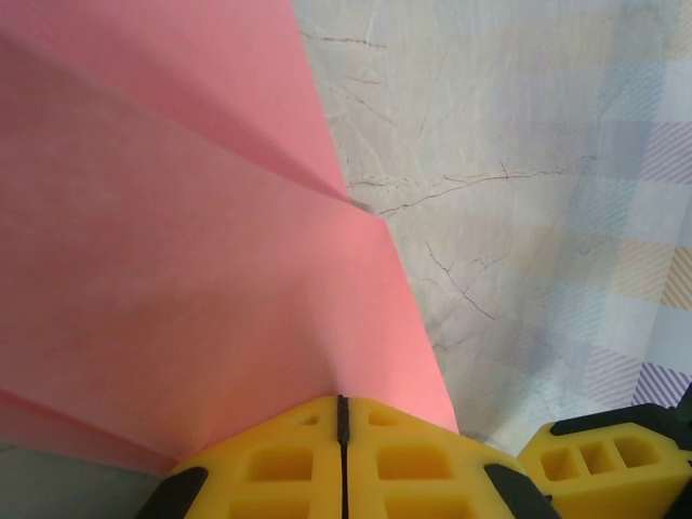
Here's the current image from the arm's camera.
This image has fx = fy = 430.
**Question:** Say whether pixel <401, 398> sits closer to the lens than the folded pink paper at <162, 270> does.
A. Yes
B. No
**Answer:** B

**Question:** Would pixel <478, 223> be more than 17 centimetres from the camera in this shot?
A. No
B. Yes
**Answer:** A

